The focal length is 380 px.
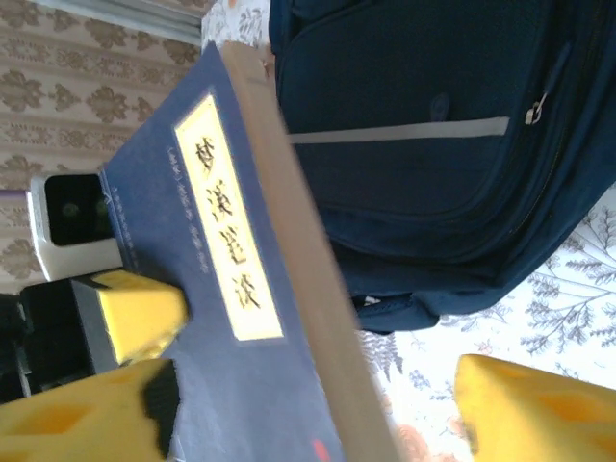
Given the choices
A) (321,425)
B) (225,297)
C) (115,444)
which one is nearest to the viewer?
(115,444)

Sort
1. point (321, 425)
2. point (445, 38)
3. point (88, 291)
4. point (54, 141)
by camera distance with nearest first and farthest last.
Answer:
point (321, 425)
point (88, 291)
point (445, 38)
point (54, 141)

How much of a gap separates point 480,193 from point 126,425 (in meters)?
0.197

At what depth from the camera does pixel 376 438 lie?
0.421 ft

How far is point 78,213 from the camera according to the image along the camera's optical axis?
8.45 inches

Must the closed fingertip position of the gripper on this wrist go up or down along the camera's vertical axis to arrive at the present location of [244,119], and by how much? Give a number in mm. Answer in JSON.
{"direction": "up", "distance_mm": 74}

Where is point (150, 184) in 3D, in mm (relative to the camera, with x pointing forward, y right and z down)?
(177, -76, -22)

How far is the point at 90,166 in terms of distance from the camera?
0.684 m

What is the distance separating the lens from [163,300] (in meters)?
0.170

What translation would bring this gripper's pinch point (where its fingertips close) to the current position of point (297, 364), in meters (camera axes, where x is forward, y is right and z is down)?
(0.034, -0.006, 0.010)

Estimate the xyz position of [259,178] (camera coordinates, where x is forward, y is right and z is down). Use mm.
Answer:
(127, -17, -18)

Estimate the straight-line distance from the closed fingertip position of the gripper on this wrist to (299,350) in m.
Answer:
0.033

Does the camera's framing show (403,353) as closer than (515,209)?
No

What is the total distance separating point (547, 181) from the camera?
195mm

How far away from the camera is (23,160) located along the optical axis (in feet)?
2.050

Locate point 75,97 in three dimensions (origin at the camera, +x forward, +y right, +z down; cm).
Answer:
(66.7, -42.2, -23.9)

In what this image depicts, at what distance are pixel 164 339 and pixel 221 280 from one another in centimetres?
5.3

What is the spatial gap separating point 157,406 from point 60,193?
0.171 meters

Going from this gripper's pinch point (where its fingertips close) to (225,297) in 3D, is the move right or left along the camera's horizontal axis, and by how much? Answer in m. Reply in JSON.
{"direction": "left", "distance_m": 0.035}

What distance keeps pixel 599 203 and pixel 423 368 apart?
178mm

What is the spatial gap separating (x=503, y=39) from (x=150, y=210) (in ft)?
0.671

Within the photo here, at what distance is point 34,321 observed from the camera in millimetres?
189

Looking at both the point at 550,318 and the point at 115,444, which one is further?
the point at 550,318

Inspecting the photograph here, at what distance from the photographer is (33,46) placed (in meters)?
0.629

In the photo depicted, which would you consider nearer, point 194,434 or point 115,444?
point 115,444

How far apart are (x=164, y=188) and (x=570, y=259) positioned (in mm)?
229

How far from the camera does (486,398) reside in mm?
83
